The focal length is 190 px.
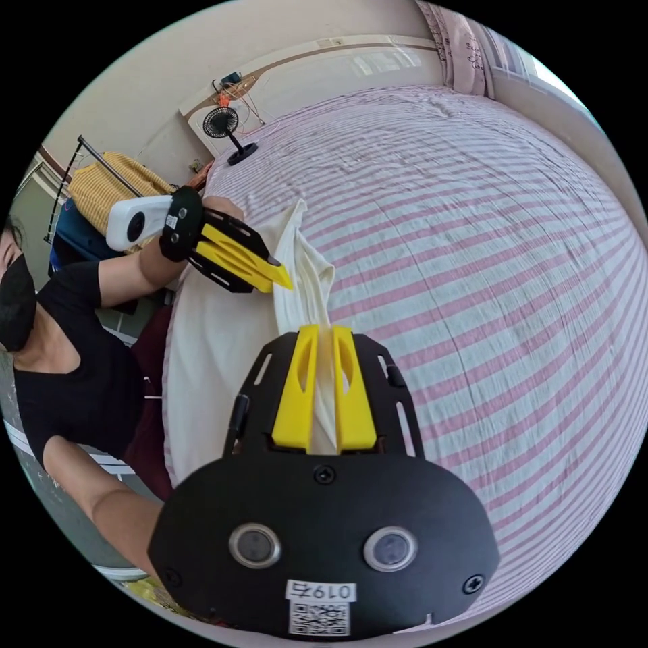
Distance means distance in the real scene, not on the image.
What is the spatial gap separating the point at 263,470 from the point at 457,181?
49.2 centimetres

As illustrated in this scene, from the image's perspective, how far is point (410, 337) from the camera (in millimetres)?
205

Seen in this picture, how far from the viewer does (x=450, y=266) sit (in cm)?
21.3

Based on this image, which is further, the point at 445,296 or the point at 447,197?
the point at 447,197

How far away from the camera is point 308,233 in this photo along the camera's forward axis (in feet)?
1.04

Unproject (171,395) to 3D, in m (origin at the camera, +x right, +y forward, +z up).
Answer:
(-0.306, 0.286, -0.134)

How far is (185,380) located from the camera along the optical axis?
0.952 feet

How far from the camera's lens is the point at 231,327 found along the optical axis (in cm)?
28.9

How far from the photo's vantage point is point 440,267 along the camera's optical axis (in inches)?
8.55

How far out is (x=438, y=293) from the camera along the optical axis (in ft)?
0.69

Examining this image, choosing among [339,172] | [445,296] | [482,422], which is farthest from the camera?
[339,172]

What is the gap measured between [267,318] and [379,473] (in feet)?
0.82

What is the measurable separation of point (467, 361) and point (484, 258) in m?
0.15

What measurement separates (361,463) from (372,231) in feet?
0.99

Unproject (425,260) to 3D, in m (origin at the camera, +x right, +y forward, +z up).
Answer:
(0.135, 0.227, 0.092)

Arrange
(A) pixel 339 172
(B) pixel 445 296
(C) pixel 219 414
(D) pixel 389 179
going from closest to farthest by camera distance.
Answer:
(B) pixel 445 296, (C) pixel 219 414, (D) pixel 389 179, (A) pixel 339 172

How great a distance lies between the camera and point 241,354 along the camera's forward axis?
10.34 inches

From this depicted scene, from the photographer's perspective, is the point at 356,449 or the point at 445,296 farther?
the point at 445,296

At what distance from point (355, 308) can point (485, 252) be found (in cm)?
21.1

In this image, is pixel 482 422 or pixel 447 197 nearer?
pixel 482 422

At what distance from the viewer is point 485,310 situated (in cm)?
18.1

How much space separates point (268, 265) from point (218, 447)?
0.897 ft

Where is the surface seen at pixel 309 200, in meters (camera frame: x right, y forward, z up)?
(-0.037, 0.371, 0.286)
